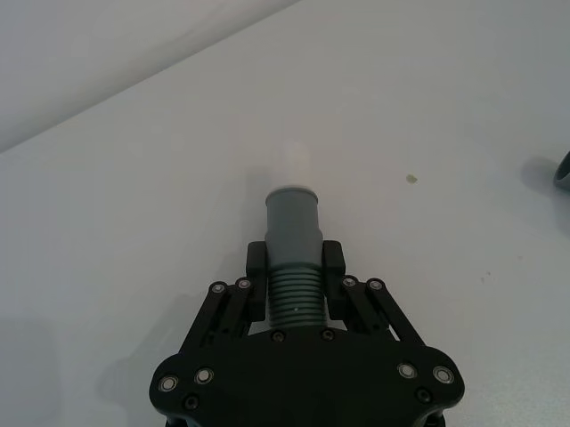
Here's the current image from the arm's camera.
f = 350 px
At what distance from the camera does the narrow cuff at (292,208) appear?

Approximately 16.0 cm

The spot at (361,31) closer than 60 cm to the lens? Write 1 for yes and 0 for no.

1

How much further from the lens than the spot at (48,318) is the spot at (303,92)?

Approximately 8.5 cm

Distance of the spot at (297,347) from camera < 5 cm? Write 1 for yes and 0 for no.

0

Roughly how much farther back than the spot at (175,89) is the spot at (555,76)?

Approximately 7.8 cm

Camera-to-spot at (124,229) range?

Approximately 16.2 cm

How far are the spot at (297,347) and the narrow cuff at (292,208) from each other?

Approximately 7.1 cm

